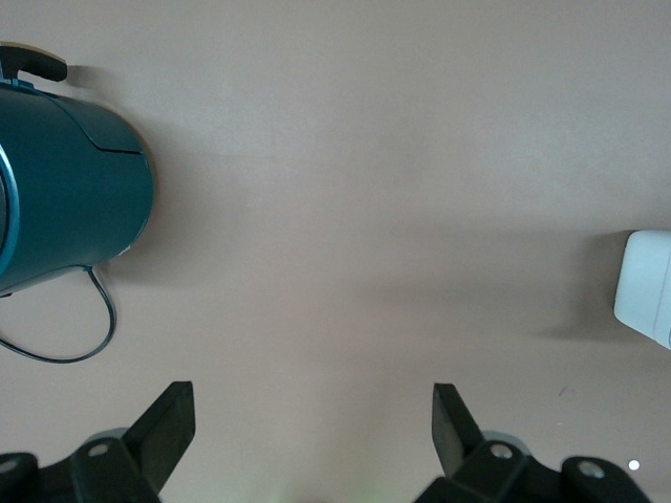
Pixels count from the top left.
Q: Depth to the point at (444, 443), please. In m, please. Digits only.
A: 0.132
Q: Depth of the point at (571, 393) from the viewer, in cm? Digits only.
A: 64.3
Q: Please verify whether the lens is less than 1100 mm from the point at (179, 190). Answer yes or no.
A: yes
